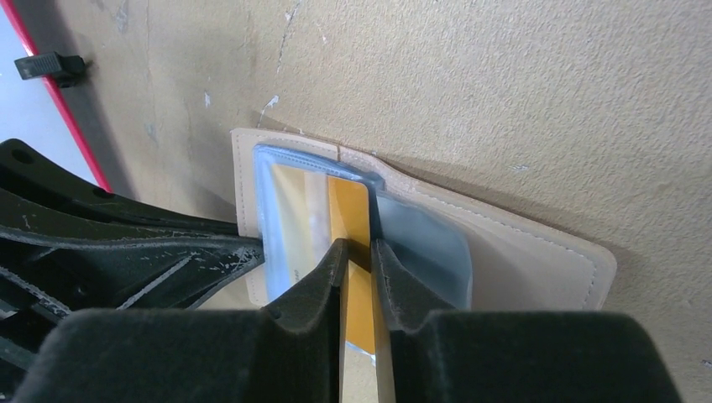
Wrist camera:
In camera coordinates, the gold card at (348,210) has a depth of 14.4 cm.
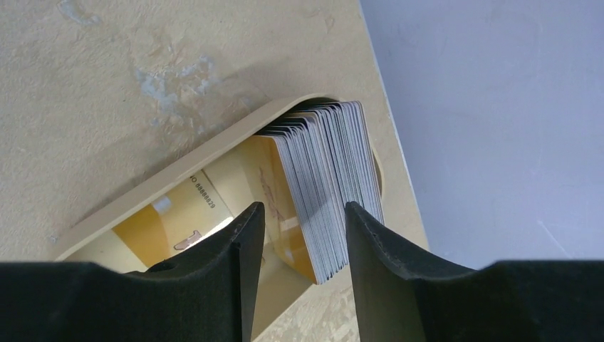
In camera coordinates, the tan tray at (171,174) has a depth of 15.4 cm.
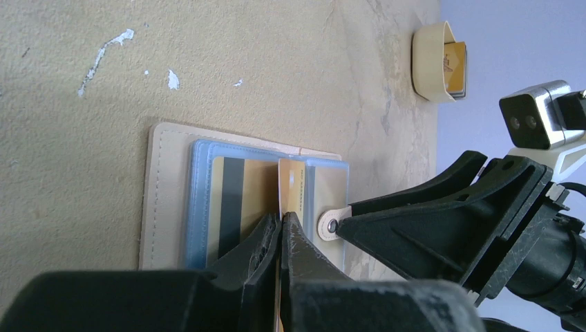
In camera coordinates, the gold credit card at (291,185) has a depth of 17.7 cm.
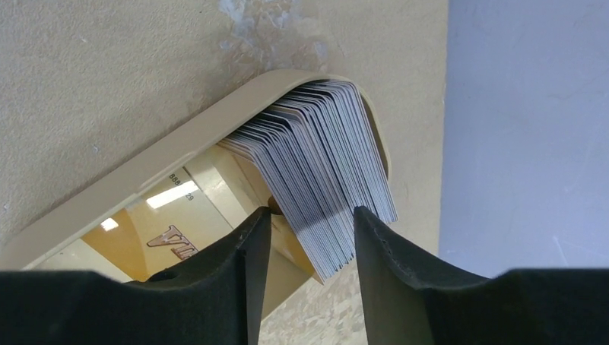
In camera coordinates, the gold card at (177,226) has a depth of 17.7 cm.
